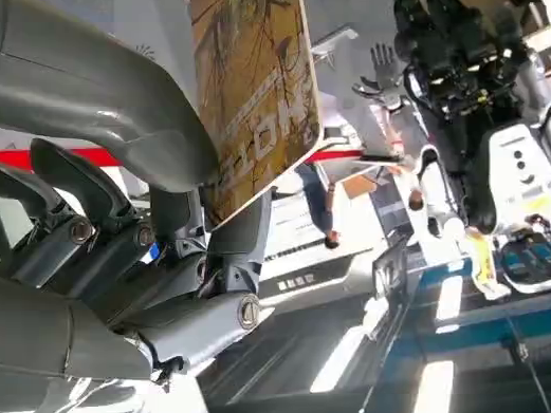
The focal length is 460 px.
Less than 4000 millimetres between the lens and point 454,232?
yes
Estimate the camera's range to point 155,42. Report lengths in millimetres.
about 1278 millimetres
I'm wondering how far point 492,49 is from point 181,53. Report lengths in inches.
about 53 inches
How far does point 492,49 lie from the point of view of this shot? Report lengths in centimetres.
about 198 centimetres
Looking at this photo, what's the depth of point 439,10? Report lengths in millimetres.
about 1975 millimetres
